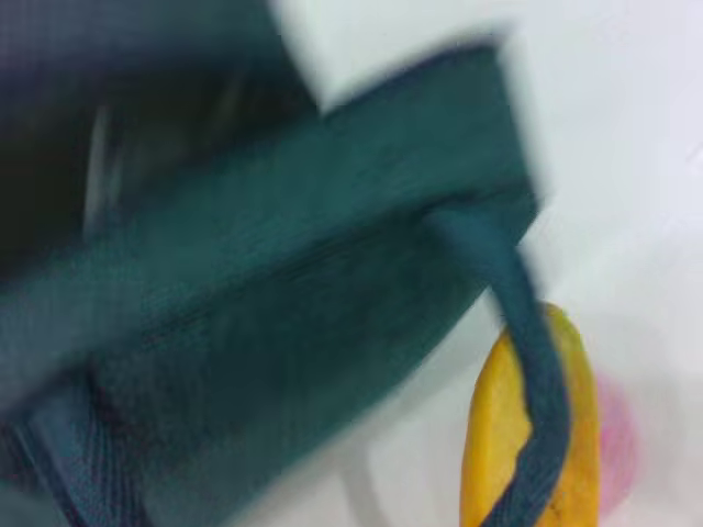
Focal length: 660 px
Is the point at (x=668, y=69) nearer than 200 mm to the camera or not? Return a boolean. false
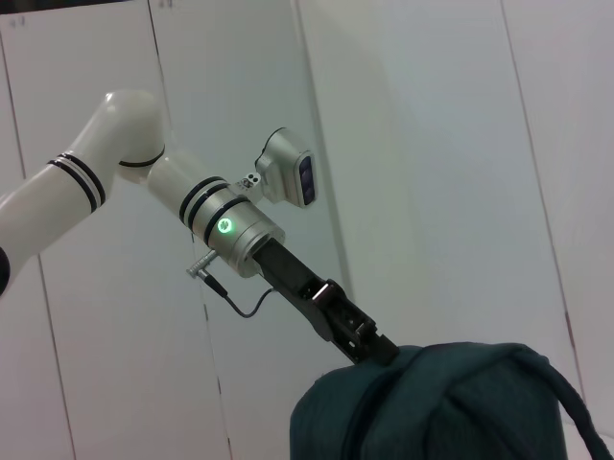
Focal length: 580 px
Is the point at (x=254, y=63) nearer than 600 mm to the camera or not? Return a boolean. false
